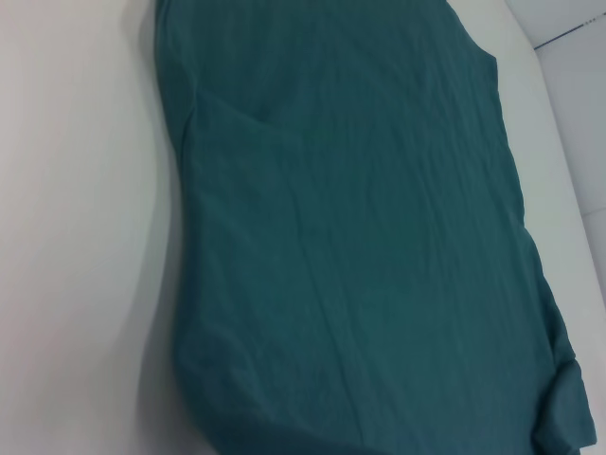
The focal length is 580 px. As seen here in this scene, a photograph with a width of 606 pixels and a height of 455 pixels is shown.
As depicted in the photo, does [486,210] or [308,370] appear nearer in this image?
[308,370]

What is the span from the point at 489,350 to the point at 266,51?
0.282 meters

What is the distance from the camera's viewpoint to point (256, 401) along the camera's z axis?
0.757ft

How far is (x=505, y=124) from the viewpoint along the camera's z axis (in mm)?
754

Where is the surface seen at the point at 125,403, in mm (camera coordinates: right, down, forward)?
(-56, 56, 189)

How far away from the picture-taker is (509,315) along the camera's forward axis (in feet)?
1.686

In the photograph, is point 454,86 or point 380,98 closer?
point 380,98

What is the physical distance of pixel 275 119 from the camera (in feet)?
1.017

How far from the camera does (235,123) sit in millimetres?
277

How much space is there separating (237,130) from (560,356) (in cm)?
43.7

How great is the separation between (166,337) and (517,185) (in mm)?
557

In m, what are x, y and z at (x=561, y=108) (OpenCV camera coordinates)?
(0.500, -0.233, 1.098)

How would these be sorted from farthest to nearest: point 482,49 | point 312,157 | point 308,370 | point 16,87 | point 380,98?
point 482,49
point 380,98
point 312,157
point 308,370
point 16,87

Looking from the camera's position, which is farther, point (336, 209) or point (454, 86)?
point (454, 86)

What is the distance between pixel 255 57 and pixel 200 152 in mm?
93

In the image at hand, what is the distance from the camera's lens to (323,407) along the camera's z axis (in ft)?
0.870

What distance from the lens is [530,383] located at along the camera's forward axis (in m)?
0.499

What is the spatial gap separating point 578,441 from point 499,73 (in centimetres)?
51.6

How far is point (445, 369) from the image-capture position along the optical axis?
37.8 cm

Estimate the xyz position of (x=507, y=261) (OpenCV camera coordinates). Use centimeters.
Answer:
(20.2, 2.8, 55.6)

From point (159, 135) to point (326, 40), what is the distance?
0.197 m

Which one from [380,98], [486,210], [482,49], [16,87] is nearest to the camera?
[16,87]

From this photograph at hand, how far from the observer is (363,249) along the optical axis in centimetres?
34.3
